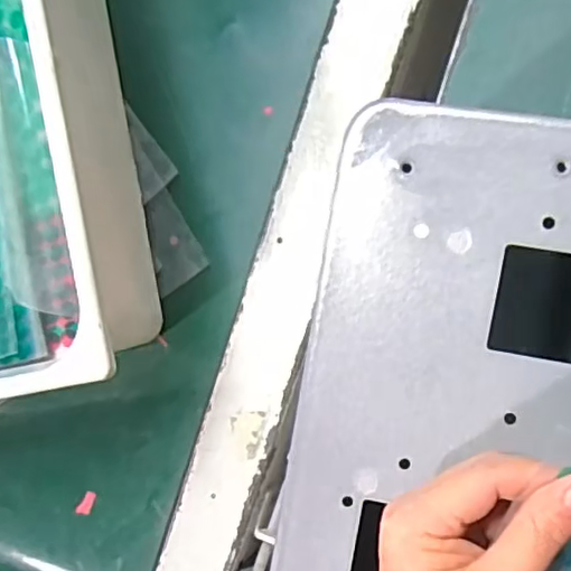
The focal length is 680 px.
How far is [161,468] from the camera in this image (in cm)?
43.7

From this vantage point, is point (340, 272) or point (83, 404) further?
point (83, 404)

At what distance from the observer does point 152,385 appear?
17.52 inches

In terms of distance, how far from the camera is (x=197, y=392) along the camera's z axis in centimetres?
43.3

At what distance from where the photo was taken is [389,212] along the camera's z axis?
288 millimetres

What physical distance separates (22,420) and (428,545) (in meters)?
0.33

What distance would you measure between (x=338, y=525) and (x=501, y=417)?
8.3 cm

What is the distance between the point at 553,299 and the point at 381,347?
0.16m

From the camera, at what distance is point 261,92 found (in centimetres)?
44.2

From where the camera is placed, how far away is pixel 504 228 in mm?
277

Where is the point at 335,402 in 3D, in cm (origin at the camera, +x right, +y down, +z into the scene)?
(2.2, 5.0, 28.6)

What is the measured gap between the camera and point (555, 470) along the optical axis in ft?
0.73

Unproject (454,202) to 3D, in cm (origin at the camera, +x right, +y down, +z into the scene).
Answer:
(6.9, -3.3, 28.2)

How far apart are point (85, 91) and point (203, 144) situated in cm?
7.7

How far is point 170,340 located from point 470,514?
267mm

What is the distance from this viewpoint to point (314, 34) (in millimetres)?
433

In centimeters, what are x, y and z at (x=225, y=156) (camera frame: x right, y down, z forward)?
(-3.5, -7.7, 44.5)

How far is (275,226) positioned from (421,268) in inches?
6.35

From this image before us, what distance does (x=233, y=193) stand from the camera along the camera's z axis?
44.0 centimetres
